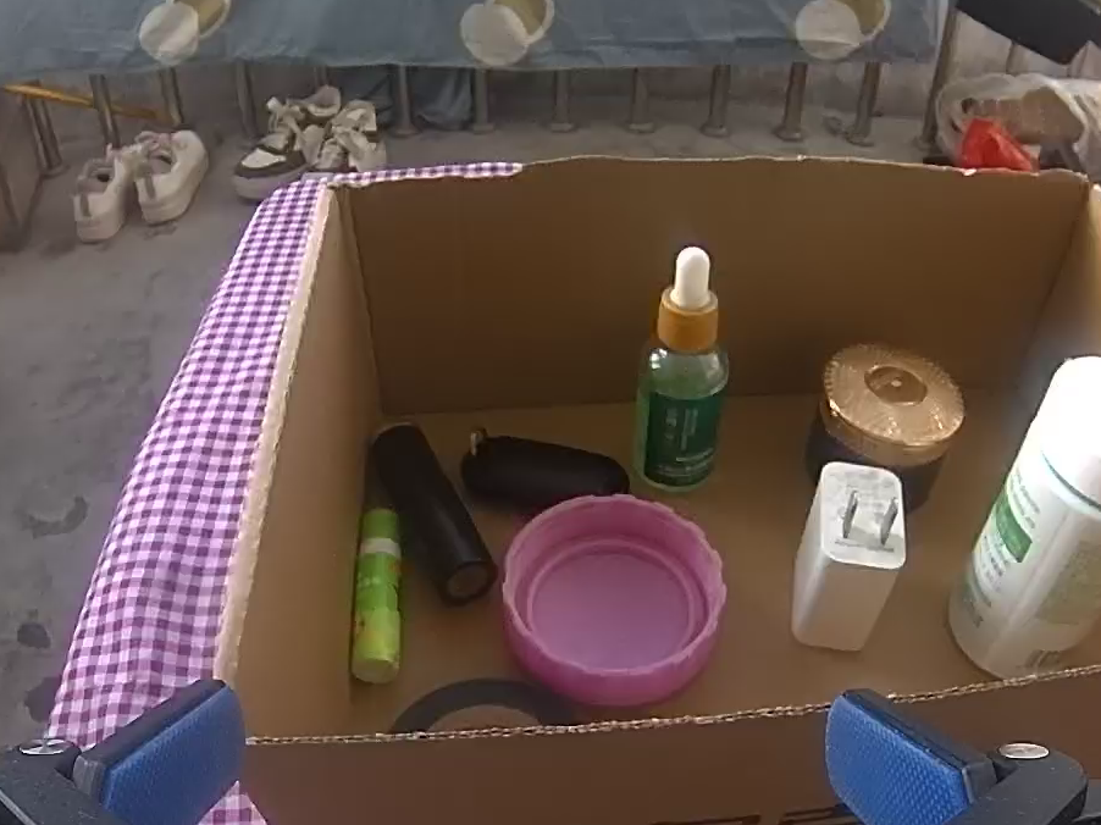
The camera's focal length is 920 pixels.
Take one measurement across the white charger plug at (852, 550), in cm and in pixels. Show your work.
Actual size ≈ 6.5 cm
Endpoints: (825, 650), (875, 468)
Apparent size = sqrt((875 - 825)^2 + (650 - 468)^2) = 189 px
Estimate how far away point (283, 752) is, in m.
0.166
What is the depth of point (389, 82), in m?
1.529
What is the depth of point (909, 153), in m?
1.555
